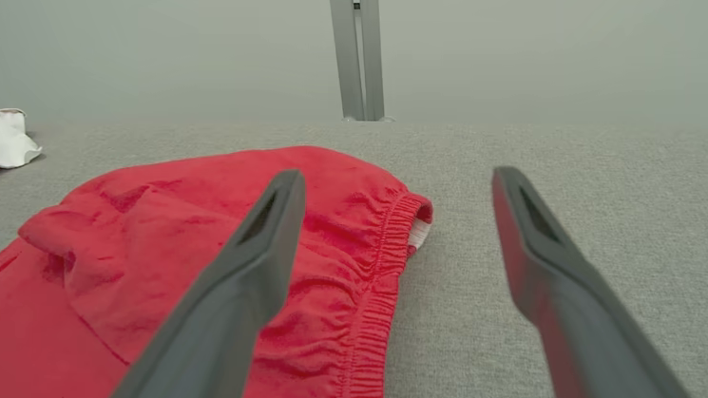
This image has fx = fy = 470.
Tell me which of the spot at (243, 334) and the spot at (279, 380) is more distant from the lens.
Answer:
The spot at (279, 380).
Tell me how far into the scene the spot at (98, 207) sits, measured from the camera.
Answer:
Approximately 308mm.
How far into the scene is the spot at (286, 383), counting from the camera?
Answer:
Approximately 212mm.
